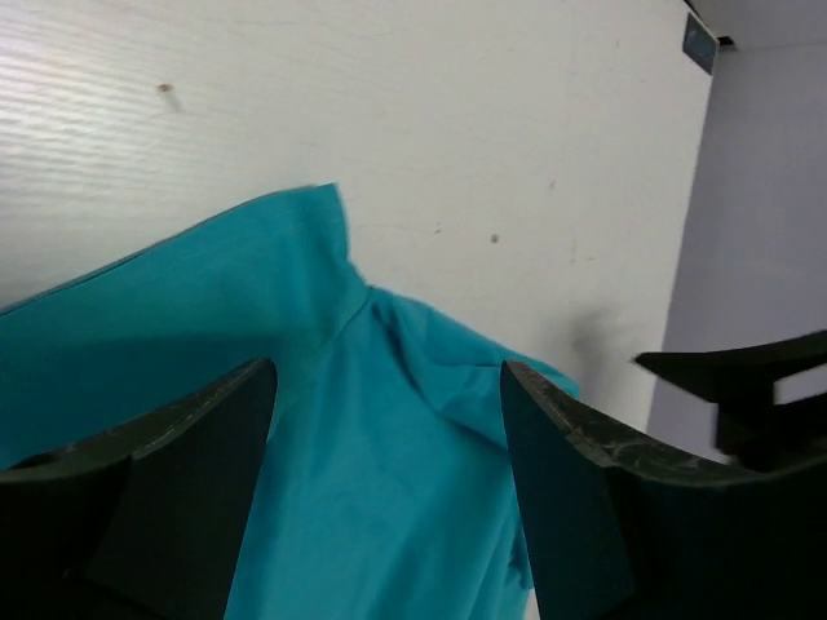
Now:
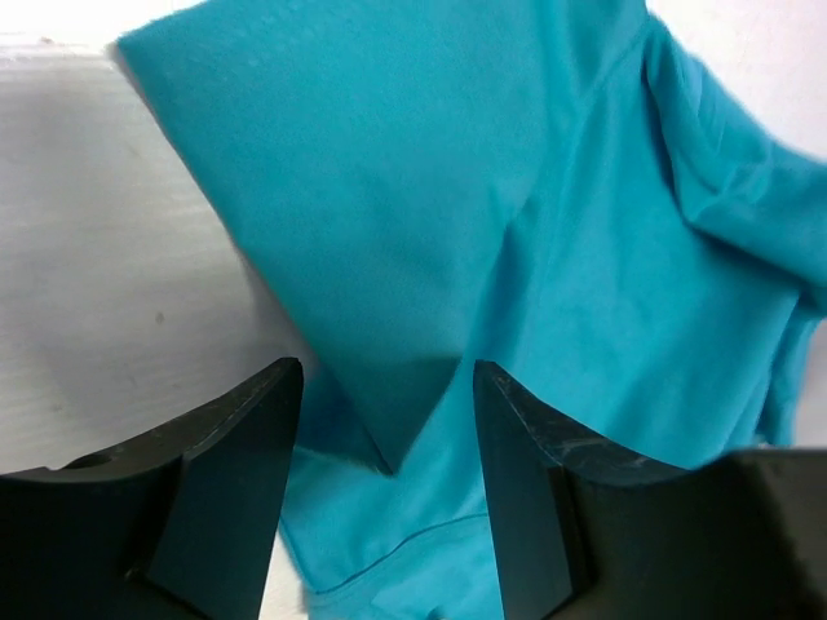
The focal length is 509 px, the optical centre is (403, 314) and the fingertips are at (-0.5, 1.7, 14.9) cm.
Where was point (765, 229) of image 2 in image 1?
[490, 418]
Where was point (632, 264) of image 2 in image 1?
[391, 449]
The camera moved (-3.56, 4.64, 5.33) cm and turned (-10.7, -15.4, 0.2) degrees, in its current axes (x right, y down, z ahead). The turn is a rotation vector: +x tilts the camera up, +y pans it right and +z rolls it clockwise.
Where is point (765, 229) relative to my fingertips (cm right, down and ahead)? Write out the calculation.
Match in image 1: (490, 418)
Lens distortion: small
Without the rotation = (490, 418) rotated by (10.7, 15.4, -0.2) degrees = (638, 325)
Disparity in x = 638 - 765 = -127 px
Pixels from centre = 638 - 403 = 235 px
Depth = (focal length * move right - pixels from centre * move ahead) / disparity = (509 * (-3.56) - 235 * 5.33) / (-127) = (-1812.04 - 1252.55) / (-127) = -3064.59 / (-127) = 24.1 cm
Right of the camera: about 17.4 cm
Down from the camera: about -4.1 cm
Offset = (right, down, depth) - fingertips = (17.4, -4.1, 24.1) - (-0.5, 1.7, 14.9) = (17.9, -5.8, 9.2) cm
Between the fingers? no
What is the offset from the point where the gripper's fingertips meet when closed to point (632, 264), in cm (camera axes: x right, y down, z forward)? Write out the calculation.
Match in image 1: (391, 449)
Lens distortion: small
Without the rotation = (391, 449) rotated by (10.7, 15.4, -0.2) degrees = (529, 353)
Disparity in x = 529 - 632 = -103 px
Pixels from centre = 529 - 403 = 126 px
Depth = (focal length * move right - pixels from centre * move ahead) / disparity = (509 * (-3.56) - 126 * 5.33) / (-103) = (-1812.04 - 671.58) / (-103) = -2483.62 / (-103) = 24.1 cm
Right of the camera = (x - centre x) * depth / focal length = (632 - 403) * 24.1 / 509 = 10.8 cm
Down from the camera = (y - centre y) * depth / focal length = (264 - 314) * 24.1 / 509 = -2.4 cm
Offset = (right, down, depth) - fingertips = (10.8, -2.4, 24.1) - (-0.5, 1.7, 14.9) = (11.3, -4.1, 9.2) cm
Between the fingers? no
